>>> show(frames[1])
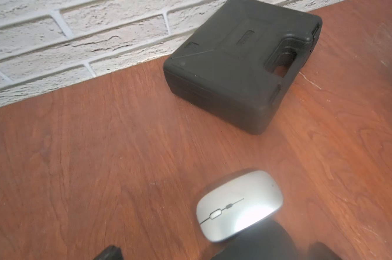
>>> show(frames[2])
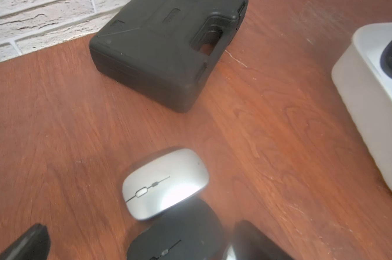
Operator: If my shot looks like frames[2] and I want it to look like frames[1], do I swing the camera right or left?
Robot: left
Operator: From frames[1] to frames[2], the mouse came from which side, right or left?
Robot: right
